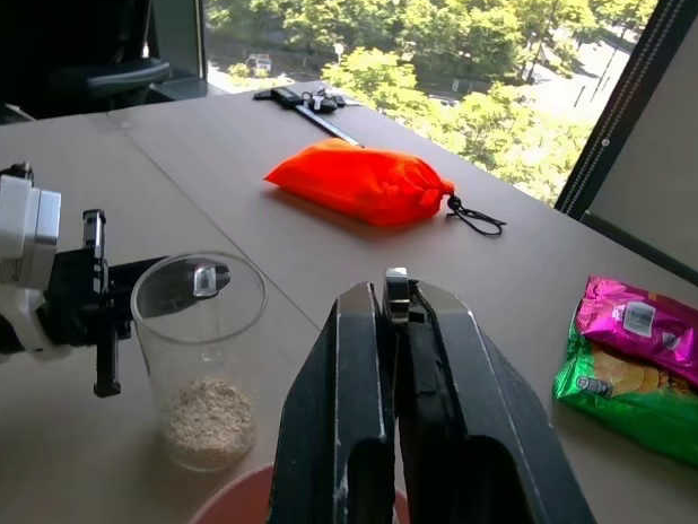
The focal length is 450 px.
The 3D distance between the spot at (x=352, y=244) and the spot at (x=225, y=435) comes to 262 mm.
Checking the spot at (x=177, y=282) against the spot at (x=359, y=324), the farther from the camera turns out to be the spot at (x=177, y=282).
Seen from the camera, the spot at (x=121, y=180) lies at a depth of 538 mm.
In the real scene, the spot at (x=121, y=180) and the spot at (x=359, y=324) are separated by 552 mm, point to point.
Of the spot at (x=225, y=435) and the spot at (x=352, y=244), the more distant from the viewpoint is the spot at (x=352, y=244).
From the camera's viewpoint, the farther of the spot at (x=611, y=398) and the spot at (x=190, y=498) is the spot at (x=611, y=398).
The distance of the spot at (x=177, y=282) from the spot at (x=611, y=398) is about 332 mm.
